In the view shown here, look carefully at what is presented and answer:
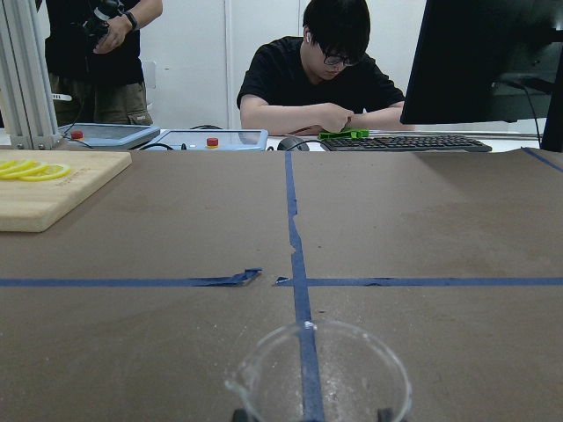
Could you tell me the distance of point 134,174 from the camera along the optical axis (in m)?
0.551

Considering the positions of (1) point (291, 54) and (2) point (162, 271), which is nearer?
(2) point (162, 271)

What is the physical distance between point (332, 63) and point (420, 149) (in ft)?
1.229

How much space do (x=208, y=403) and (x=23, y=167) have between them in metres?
0.408

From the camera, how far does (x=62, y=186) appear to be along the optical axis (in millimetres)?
448

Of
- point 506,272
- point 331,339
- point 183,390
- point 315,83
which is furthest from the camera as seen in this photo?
point 315,83

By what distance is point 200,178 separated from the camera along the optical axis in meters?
0.545

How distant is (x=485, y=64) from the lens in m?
0.720

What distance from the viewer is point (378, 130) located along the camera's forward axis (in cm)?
128.5

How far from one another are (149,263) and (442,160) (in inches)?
19.17

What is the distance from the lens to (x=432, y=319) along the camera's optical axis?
0.894 ft

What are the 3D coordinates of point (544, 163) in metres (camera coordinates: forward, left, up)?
(0.630, -0.406, 0.071)

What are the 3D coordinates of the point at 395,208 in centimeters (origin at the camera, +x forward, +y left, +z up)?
(45.2, -12.5, 0.1)

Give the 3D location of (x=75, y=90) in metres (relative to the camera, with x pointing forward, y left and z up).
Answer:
(1.548, 0.790, 0.456)

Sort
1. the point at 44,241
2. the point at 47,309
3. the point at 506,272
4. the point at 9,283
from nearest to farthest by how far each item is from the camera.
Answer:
the point at 47,309
the point at 9,283
the point at 506,272
the point at 44,241

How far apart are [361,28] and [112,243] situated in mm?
1023

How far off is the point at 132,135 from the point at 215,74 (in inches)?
58.19

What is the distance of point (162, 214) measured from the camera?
1.404 ft

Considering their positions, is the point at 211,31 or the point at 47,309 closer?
the point at 47,309

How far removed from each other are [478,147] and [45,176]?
1.012 m

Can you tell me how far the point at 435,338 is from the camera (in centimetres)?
25.4

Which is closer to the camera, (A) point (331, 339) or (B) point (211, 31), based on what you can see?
(A) point (331, 339)

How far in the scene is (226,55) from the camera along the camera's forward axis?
2397 millimetres
